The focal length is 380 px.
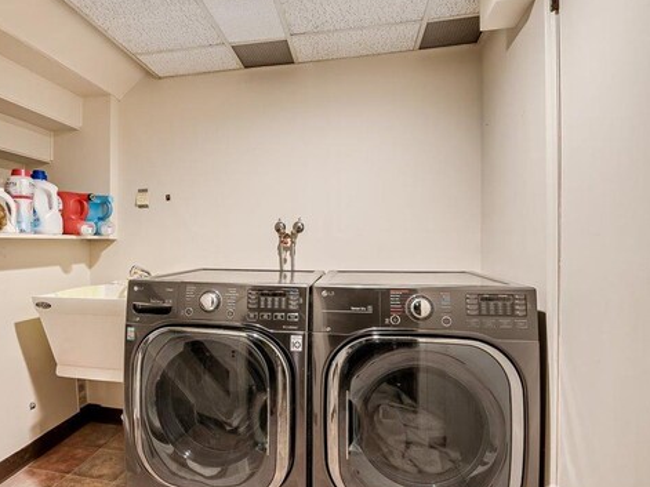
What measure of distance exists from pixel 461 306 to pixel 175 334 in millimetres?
1049

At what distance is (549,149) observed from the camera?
1.31m

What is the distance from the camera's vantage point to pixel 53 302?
1.66m

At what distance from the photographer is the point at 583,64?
114cm

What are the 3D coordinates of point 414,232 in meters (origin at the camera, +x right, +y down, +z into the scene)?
(0.48, -0.06, 2.17)

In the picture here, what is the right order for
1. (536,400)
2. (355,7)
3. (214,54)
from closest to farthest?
(536,400) → (355,7) → (214,54)

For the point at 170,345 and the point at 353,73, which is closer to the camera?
the point at 170,345

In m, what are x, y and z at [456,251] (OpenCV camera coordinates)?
(0.70, 0.05, 2.15)

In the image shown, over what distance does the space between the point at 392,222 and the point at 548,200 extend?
93cm

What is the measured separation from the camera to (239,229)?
224cm

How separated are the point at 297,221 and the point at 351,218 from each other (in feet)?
1.03

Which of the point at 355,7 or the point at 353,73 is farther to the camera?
the point at 353,73

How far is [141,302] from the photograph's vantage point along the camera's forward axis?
4.68 feet

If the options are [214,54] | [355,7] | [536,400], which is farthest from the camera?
[214,54]

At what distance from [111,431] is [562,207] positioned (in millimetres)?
2647

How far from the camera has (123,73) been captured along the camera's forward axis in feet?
7.13

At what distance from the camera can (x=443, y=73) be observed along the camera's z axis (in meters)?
2.15

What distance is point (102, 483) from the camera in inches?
68.8

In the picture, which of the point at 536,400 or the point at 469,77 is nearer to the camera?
the point at 536,400

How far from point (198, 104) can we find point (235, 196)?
2.10 feet

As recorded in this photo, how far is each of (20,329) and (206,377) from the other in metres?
1.24

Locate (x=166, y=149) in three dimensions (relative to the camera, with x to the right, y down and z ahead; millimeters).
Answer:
(-1024, -601, 2296)

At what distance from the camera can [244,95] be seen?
2248mm
